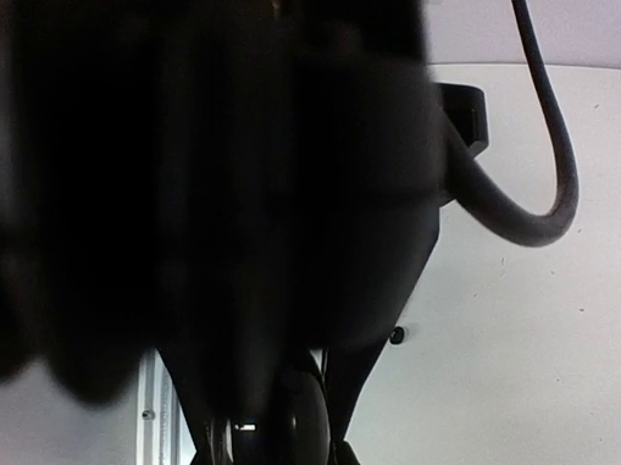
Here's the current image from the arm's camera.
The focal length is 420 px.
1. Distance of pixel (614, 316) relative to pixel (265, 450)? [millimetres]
Roughly 471 millimetres in a straight line.
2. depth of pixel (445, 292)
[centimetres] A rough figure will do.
The depth is 42 centimetres.
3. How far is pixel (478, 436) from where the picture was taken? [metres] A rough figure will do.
That's 0.35 metres.
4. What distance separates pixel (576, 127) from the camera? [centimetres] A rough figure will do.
Maybe 51 centimetres.
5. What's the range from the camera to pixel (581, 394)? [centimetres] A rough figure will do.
It's about 35 centimetres away.
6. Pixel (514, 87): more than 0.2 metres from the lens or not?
Yes
